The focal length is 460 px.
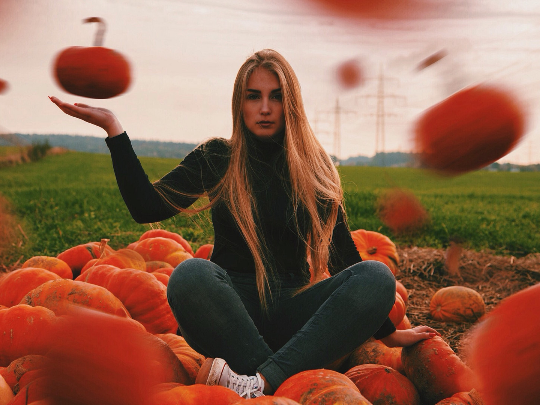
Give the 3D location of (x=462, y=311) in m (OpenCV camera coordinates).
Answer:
(1.06, 0.60, 2.57)

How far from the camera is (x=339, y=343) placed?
160 centimetres

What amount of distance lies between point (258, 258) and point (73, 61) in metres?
1.45

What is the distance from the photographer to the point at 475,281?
3568 mm

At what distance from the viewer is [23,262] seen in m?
3.41

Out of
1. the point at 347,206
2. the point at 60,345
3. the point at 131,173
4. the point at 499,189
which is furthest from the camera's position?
the point at 347,206

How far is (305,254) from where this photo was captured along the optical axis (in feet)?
6.87

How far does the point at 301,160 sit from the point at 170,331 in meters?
0.96

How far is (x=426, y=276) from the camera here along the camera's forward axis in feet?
11.5

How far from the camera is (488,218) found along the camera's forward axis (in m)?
6.75

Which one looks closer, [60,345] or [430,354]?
[60,345]

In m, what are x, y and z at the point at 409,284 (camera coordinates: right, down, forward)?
(1.00, 0.58, 3.34)

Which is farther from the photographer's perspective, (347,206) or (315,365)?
(347,206)

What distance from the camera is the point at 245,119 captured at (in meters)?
2.03

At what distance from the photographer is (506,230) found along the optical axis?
18.9 ft

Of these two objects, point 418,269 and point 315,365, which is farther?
point 418,269

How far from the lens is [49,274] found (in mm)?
2169

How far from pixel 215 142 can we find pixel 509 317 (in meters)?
1.83

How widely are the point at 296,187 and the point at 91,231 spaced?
3319 mm

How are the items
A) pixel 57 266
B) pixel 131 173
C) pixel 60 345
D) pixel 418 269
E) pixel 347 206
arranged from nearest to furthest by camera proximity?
pixel 60 345 < pixel 131 173 < pixel 57 266 < pixel 418 269 < pixel 347 206

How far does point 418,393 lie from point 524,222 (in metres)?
5.92

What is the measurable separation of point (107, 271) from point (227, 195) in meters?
0.68

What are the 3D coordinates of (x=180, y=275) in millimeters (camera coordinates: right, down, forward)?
(-322, 260, 1654)
